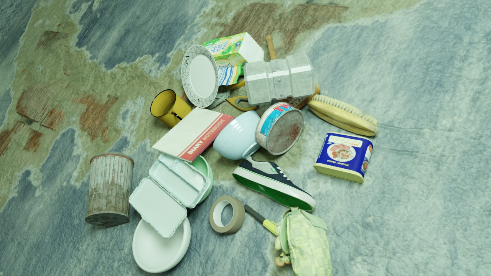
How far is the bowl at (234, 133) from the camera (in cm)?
92.7
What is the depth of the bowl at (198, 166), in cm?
97.3
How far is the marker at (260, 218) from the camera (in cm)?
86.4
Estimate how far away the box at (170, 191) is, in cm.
93.1
